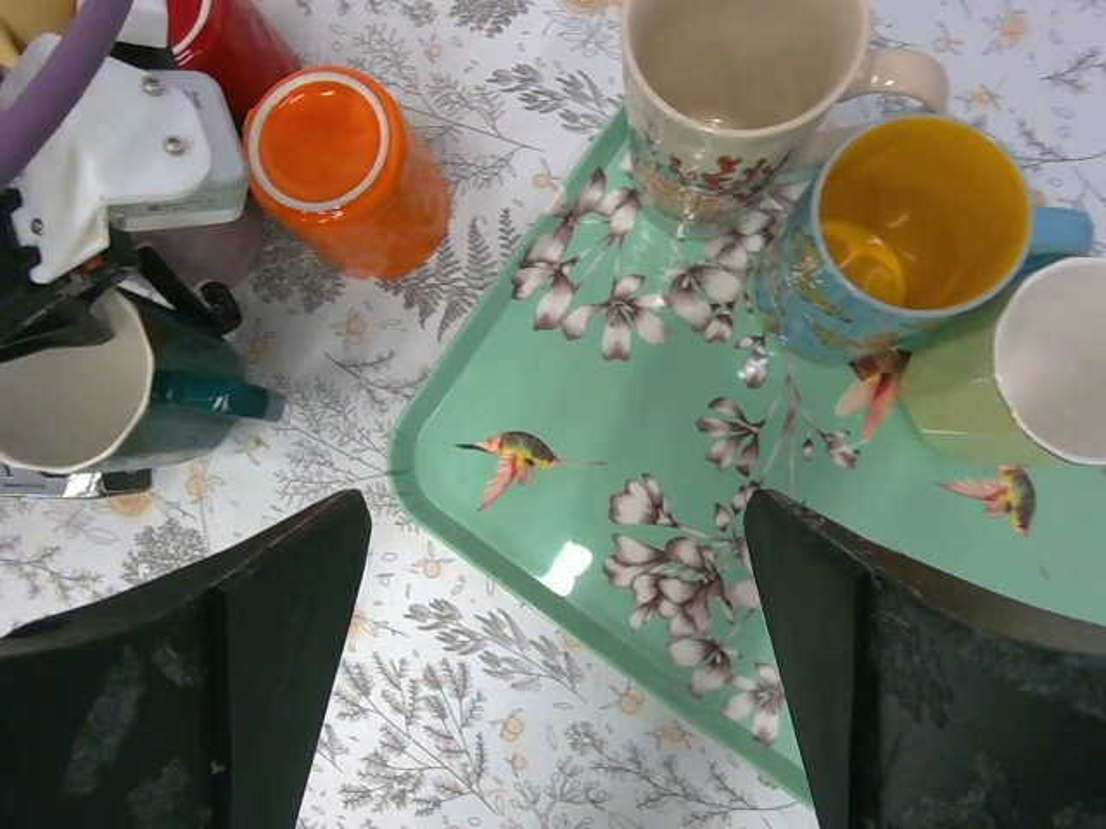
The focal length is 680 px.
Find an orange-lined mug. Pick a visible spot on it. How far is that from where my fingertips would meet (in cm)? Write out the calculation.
Where the fingertips would meet: at (551, 510), depth ≈ 14.9 cm
Orange-lined mug: at (343, 173), depth ≈ 32.1 cm
Forward = object depth − fingertip depth = 32.1 − 14.9 = 17.2 cm
Right of the fingertips ≈ -10.2 cm
Down from the fingertips ≈ -13.8 cm
Total distance = √(forward² + right² + down²) = √(17.2² + (-10.2)² + (-13.8)²) = 24.3 cm
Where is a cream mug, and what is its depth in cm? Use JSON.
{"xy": [735, 82], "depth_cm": 34.4}
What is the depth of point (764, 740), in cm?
36.6
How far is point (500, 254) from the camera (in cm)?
40.0
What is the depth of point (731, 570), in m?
0.373
